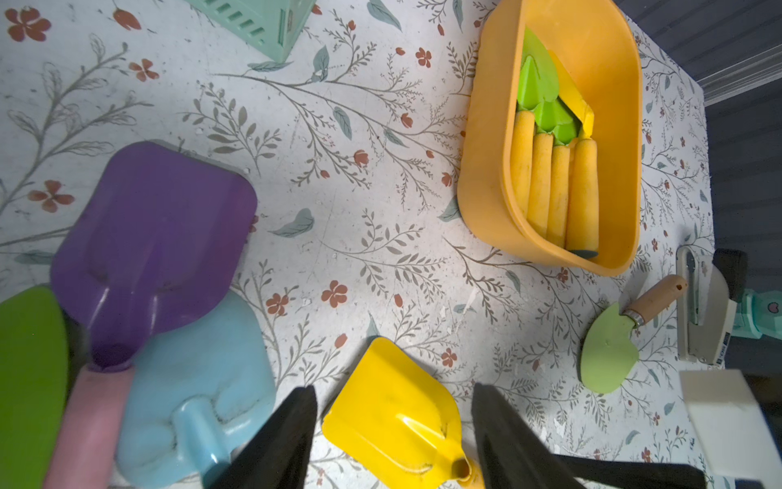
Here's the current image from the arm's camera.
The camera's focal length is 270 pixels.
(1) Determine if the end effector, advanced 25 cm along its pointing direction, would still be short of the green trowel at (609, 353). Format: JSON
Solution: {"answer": false}
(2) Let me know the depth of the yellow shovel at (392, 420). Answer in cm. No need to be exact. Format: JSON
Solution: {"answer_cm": 17}
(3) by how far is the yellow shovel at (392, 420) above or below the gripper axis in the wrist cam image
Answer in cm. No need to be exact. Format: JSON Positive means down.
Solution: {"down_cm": 8}
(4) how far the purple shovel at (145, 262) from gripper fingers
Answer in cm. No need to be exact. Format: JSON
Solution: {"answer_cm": 12}
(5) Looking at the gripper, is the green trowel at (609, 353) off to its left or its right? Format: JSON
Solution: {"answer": "right"}
